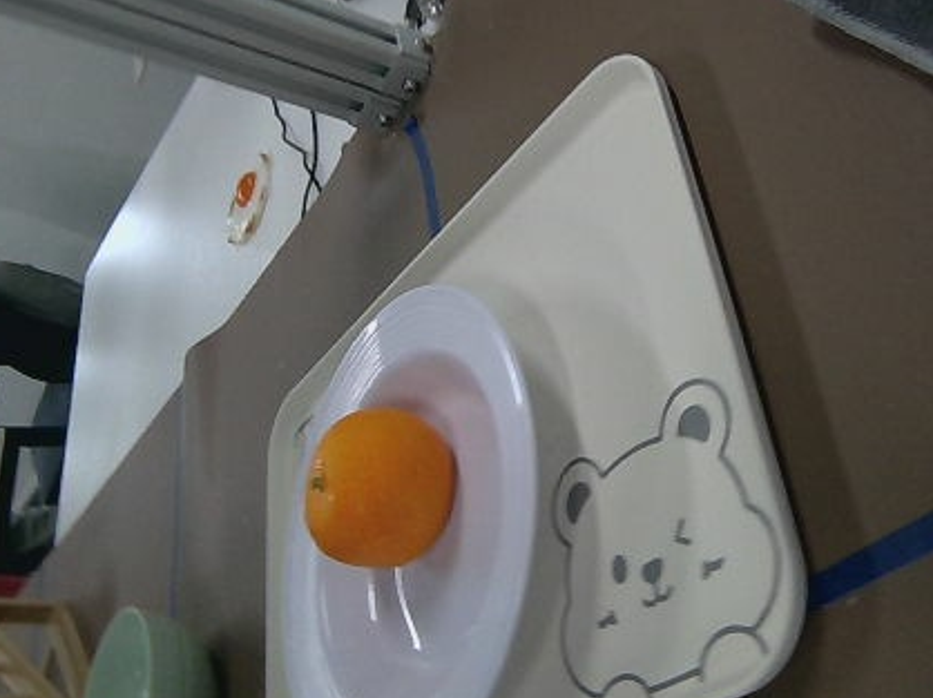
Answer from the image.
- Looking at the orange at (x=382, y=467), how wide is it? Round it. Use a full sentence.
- In reality, the orange at (x=382, y=467) is 7 cm wide.
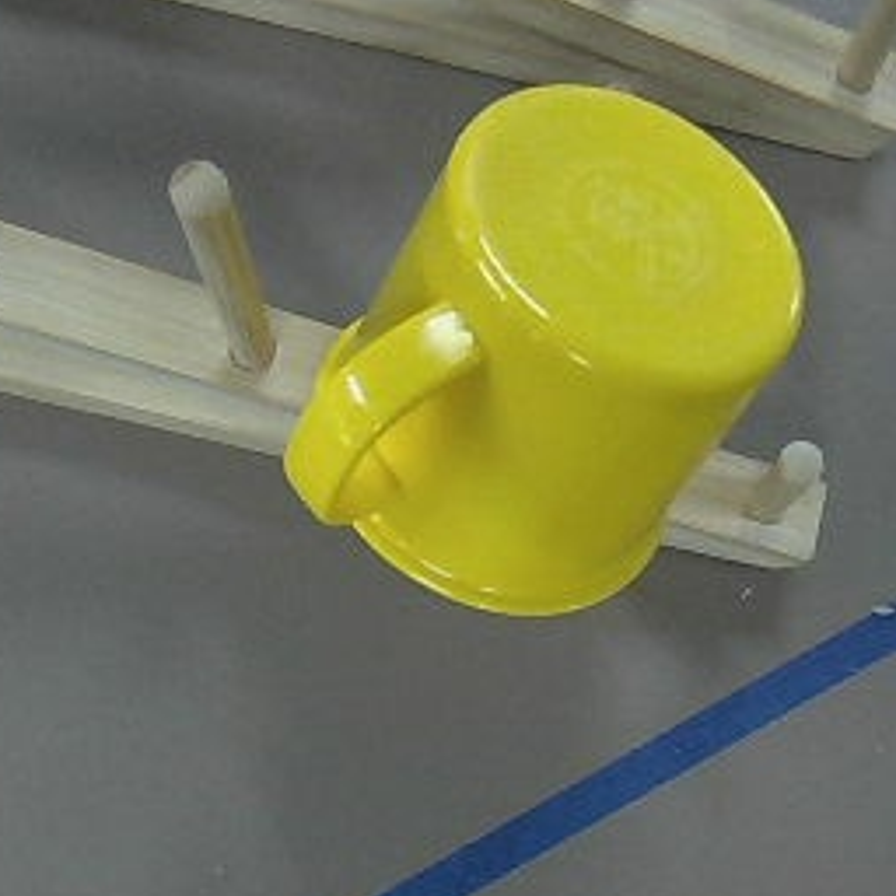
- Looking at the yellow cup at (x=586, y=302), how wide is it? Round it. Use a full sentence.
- In reality, the yellow cup at (x=586, y=302) is 6 cm wide.
